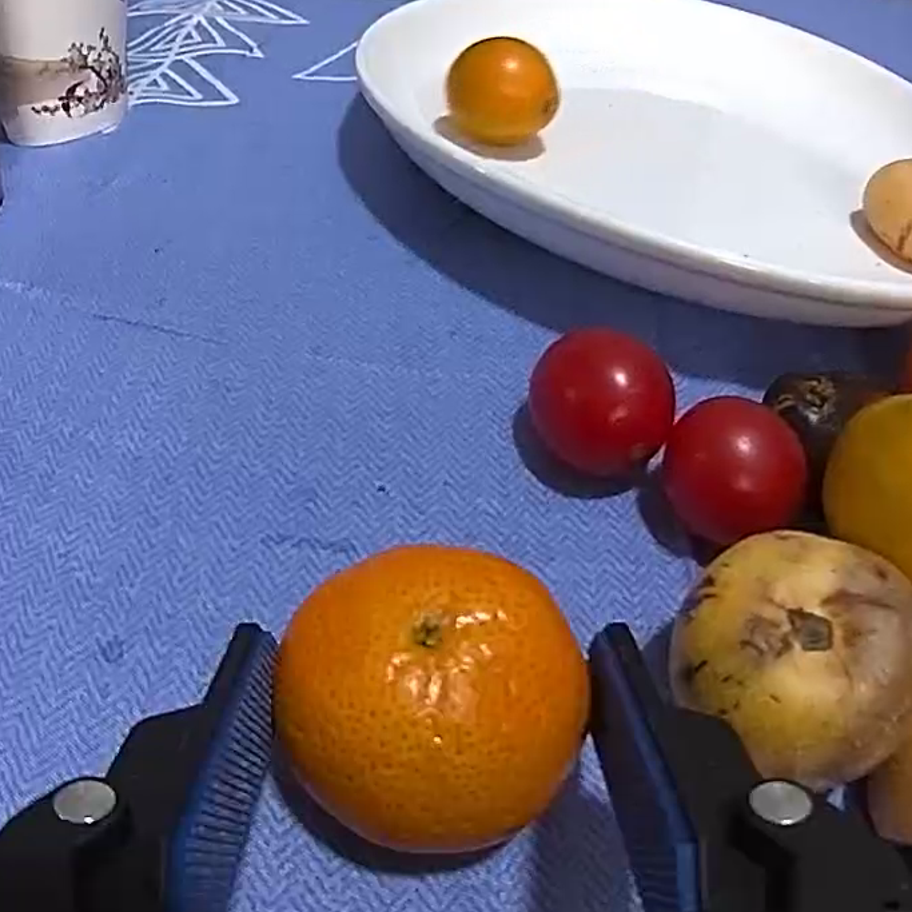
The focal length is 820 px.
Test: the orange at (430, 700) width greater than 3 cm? yes
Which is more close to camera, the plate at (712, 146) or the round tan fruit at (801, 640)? the round tan fruit
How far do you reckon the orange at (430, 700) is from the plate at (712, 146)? about 26.2 cm
